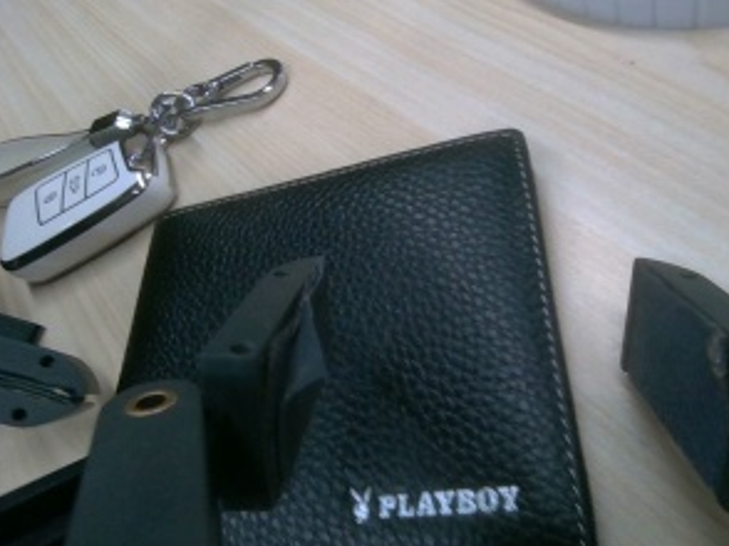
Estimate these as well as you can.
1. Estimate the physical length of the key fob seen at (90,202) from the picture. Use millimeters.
68 mm
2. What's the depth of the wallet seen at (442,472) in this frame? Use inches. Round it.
4 in
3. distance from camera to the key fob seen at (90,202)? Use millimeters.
183 mm
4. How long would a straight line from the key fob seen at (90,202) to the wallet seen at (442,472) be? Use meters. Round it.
0.15 m
